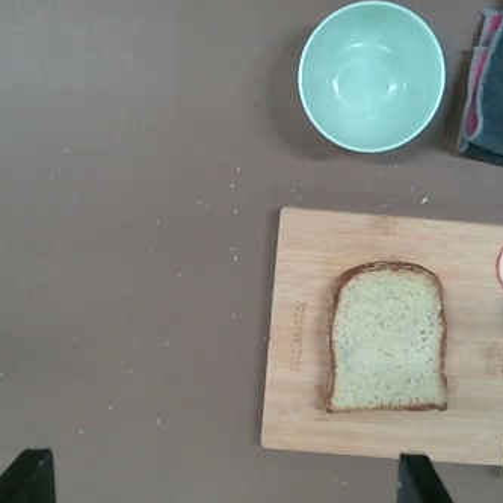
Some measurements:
<question>will need to grip the blue bowl, how wide is it
Answer in cm.</question>
<answer>11.9 centimeters</answer>
